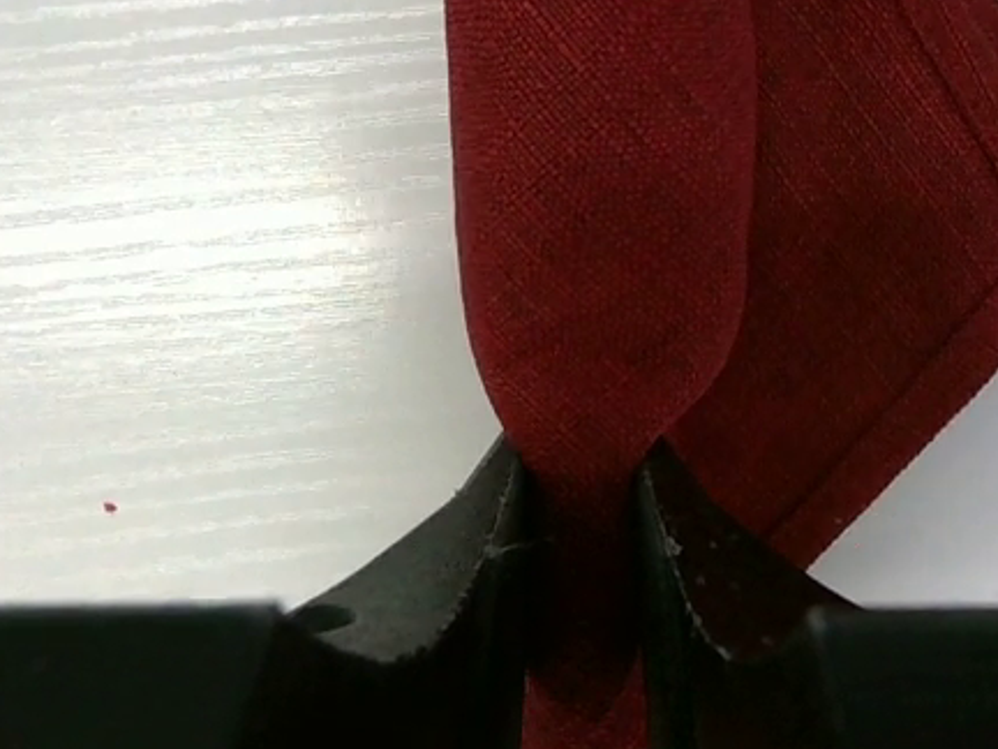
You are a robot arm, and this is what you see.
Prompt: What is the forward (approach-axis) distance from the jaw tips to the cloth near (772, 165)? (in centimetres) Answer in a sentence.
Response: Depth-wise, along the approach, the cloth near (772, 165) lies in front of the fingers by 3.5 cm.

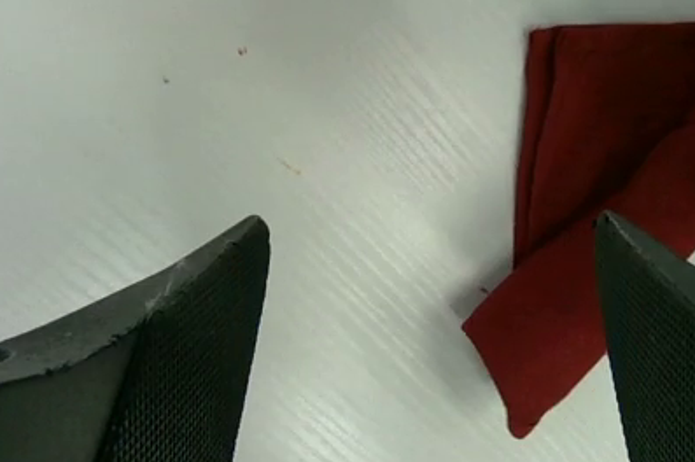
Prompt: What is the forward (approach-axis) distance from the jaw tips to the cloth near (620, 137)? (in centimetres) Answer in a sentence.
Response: Depth-wise, along the approach, the cloth near (620, 137) lies in front of the fingers by 11.6 cm.

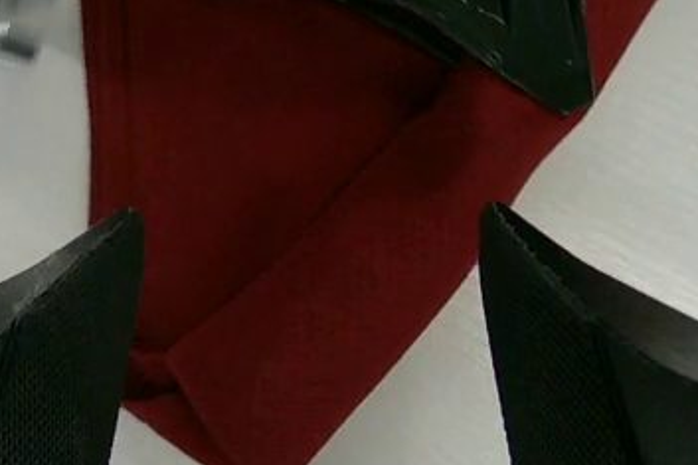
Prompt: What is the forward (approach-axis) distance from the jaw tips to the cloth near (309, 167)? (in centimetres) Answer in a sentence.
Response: Depth-wise, along the approach, the cloth near (309, 167) lies in front of the fingers by 6.8 cm.

